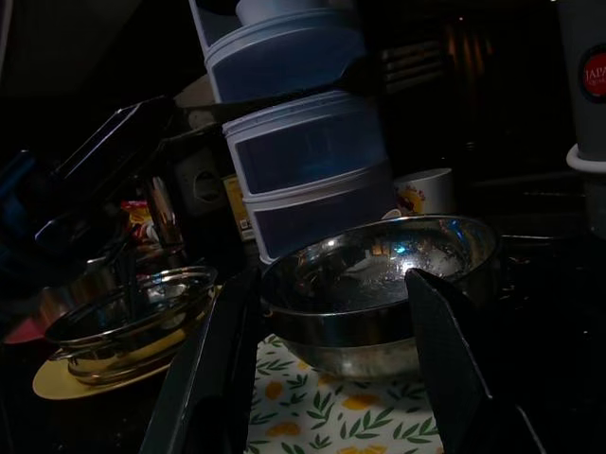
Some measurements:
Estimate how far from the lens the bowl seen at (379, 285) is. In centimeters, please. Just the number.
29.6

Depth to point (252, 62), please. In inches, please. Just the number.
20.0

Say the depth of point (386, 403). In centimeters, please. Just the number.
23.2

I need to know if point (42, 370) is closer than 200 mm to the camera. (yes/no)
no

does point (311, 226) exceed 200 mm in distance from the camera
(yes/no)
yes

